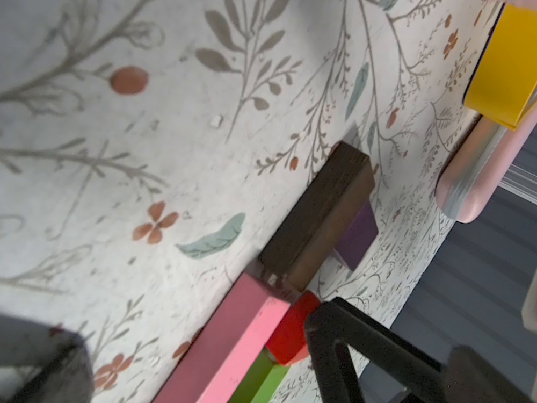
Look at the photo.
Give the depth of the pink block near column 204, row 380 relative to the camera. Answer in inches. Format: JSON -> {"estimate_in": 5.3}
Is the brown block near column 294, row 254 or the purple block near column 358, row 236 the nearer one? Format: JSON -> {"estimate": "brown block"}
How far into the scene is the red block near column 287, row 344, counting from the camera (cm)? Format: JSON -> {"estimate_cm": 15.3}
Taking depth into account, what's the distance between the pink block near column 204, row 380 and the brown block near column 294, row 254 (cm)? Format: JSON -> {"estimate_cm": 5.4}
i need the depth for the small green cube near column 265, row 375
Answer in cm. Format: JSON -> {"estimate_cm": 18.0}
